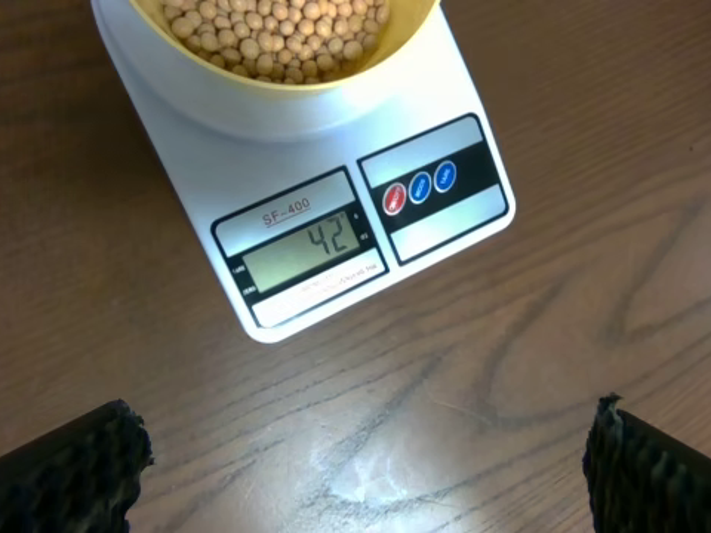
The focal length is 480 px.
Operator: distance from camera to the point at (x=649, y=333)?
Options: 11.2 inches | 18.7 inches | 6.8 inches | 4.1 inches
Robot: 11.2 inches
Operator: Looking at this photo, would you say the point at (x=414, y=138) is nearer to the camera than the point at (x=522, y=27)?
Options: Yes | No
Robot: Yes
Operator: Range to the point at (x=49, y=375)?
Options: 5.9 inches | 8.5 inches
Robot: 8.5 inches
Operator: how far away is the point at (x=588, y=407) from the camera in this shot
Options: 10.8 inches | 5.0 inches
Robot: 10.8 inches
